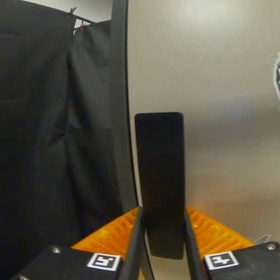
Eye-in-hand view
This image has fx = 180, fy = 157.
the depth at the tall cabinet door at (251, 61)? About 9.6 cm from the camera.
Assess if the spot at pixel (157, 225) is at a larger distance from the camera than the spot at pixel (11, 168). Reply YES or NO. NO.
Please tell me the depth of the spot at pixel (87, 105) as seen from the camera. Somewhere near 97.7 cm.
